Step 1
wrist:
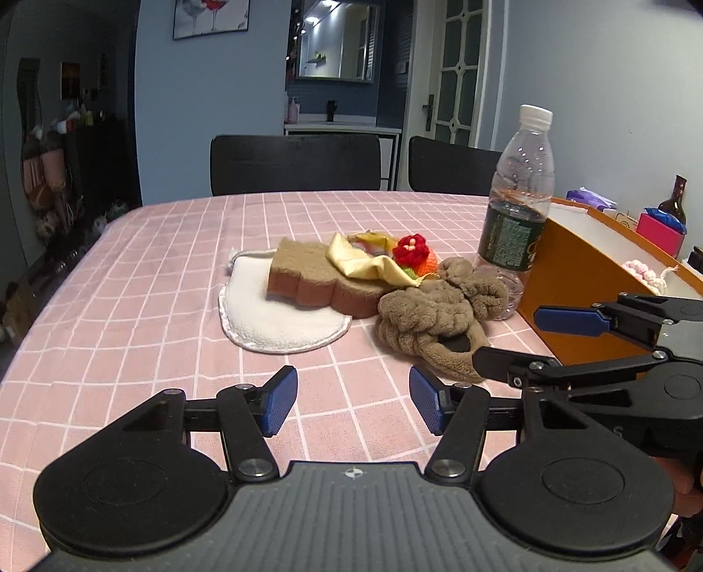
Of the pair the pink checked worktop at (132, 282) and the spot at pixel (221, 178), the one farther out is the spot at pixel (221, 178).
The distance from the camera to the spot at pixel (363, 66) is 84.2 inches.
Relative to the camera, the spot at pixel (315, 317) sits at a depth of 12.2 inches.
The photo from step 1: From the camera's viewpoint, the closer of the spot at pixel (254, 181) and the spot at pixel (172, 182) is the spot at pixel (254, 181).
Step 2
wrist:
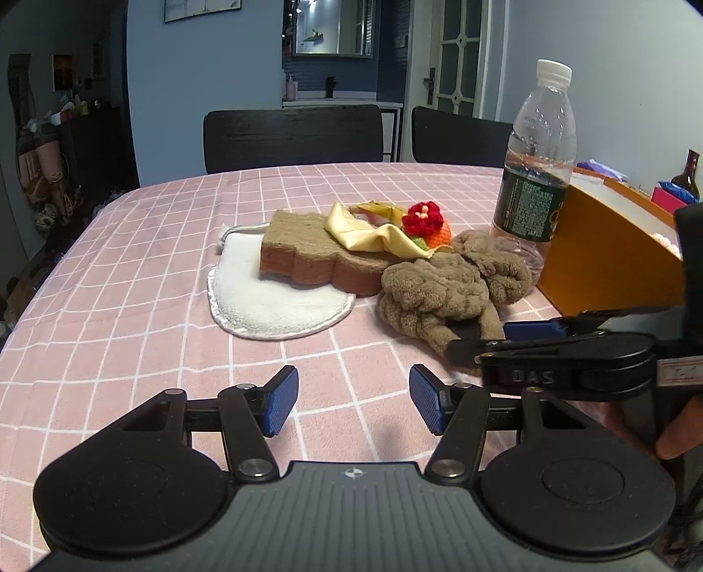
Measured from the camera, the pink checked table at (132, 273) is 11.9 inches away.
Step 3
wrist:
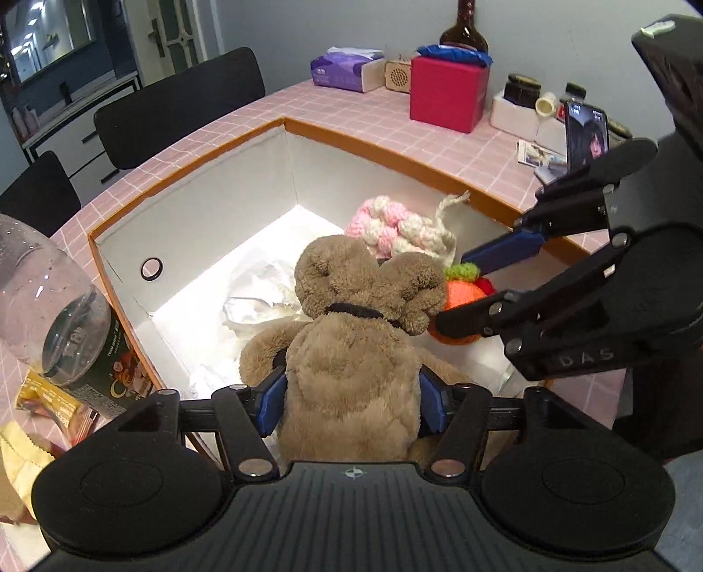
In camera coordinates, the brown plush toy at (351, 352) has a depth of 5.1 inches.
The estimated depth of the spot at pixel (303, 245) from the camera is 13.1 inches.
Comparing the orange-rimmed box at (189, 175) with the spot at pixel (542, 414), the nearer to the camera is the spot at pixel (542, 414).
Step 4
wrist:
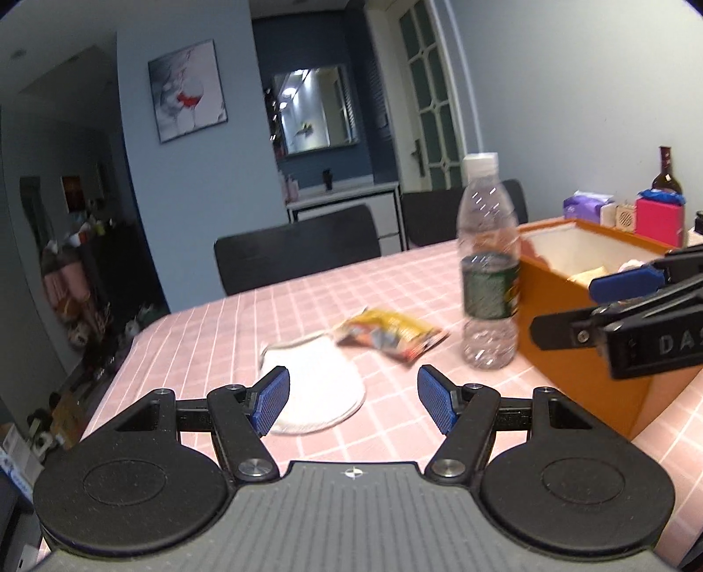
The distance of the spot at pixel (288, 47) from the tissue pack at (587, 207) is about 96.8 inches.
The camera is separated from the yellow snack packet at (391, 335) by 15.4 inches.
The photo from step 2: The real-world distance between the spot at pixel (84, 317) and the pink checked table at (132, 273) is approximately 3.2 inches.
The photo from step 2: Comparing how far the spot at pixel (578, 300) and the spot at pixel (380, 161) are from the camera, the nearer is the spot at pixel (578, 300).
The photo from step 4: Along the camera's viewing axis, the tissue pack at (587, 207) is 29.3 inches out.
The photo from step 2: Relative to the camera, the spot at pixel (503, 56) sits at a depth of 39.1 inches.
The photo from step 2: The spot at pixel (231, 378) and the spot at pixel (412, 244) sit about 6.6 inches from each other.
